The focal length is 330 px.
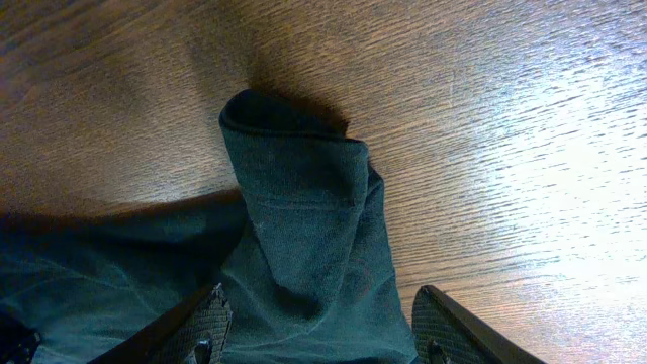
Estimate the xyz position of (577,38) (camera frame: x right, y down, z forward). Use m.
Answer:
(0.079, -0.044, 0.100)

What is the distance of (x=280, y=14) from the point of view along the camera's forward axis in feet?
0.348

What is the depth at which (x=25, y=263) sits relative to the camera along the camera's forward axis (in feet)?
0.632

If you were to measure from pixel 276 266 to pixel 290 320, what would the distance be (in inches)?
0.94

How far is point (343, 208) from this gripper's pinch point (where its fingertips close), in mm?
34

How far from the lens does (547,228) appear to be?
0.143m

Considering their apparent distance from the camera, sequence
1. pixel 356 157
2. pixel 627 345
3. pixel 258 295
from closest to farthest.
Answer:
pixel 356 157 < pixel 258 295 < pixel 627 345

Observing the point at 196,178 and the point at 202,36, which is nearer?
the point at 202,36

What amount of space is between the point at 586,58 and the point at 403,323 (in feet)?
0.488

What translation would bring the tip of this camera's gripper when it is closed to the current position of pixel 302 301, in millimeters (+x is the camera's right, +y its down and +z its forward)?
(-7, 14, 37)

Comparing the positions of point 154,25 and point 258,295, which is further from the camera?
point 258,295

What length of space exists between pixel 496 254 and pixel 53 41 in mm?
206

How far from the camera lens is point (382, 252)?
150mm

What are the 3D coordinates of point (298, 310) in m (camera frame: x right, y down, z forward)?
(-0.009, 0.052, 0.132)

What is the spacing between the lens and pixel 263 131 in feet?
0.345

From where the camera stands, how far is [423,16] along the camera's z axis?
0.333 feet

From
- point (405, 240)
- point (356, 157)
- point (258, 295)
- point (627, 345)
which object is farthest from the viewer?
point (627, 345)

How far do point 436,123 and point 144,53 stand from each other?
0.362ft

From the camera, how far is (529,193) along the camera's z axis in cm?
13.4

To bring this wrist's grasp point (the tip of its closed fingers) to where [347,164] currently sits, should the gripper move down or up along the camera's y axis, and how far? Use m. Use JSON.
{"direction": "up", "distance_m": 0.040}

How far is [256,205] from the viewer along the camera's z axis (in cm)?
11.5

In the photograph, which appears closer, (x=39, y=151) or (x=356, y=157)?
(x=356, y=157)

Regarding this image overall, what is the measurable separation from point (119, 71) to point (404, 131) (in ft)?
0.364

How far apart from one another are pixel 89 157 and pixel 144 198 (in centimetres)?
3.0

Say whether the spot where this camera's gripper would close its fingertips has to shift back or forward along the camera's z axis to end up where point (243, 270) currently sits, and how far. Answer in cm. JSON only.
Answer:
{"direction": "forward", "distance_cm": 4.1}

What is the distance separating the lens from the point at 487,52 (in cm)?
10.5

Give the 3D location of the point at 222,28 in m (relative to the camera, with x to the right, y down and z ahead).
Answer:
(-0.033, -0.052, 0.111)
